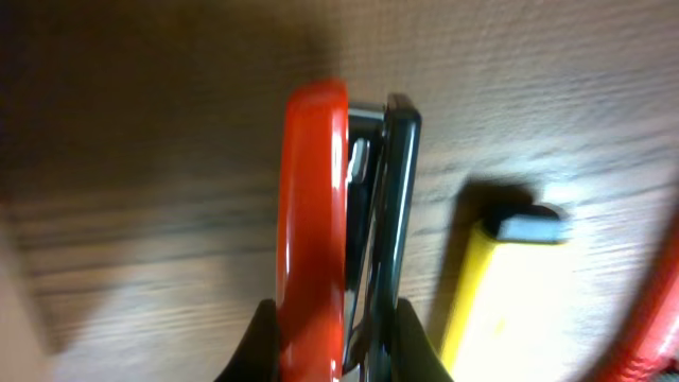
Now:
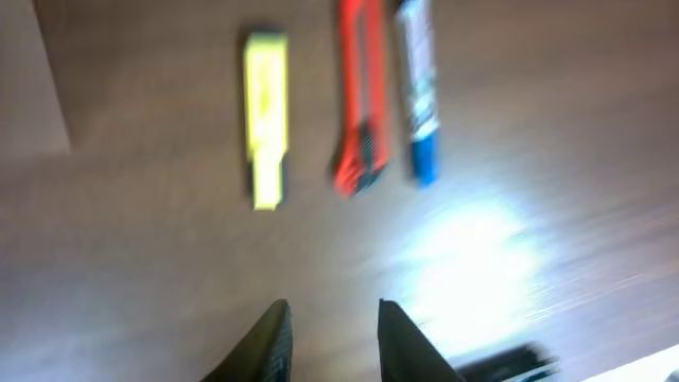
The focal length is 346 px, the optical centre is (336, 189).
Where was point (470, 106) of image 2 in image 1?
out of view
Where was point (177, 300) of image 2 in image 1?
out of view
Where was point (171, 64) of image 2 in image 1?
hidden
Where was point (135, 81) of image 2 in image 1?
[243, 267]
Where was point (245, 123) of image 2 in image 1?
[434, 336]
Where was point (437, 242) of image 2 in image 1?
out of view
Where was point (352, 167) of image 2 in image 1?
out of view
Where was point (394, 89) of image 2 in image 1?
out of view
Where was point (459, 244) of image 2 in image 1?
out of view
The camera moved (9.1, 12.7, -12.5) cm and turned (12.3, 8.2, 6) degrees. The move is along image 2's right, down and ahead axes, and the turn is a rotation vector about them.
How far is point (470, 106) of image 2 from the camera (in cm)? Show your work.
Same point in image 1: out of view, so can't triangulate
Depth by eye ~ 27.4 cm
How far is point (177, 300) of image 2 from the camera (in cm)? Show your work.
Same point in image 1: out of view, so can't triangulate
Depth by eye ~ 26.2 cm
